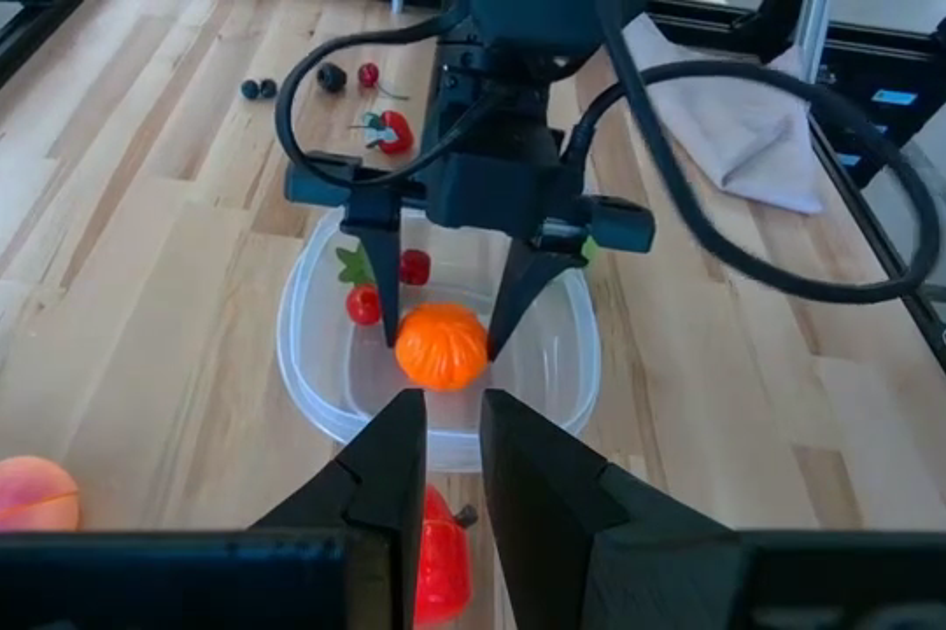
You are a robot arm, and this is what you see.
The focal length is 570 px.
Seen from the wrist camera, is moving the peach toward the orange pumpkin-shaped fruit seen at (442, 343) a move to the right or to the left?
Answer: right
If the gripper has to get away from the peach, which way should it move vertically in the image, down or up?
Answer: up
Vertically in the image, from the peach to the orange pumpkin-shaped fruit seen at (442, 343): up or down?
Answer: up
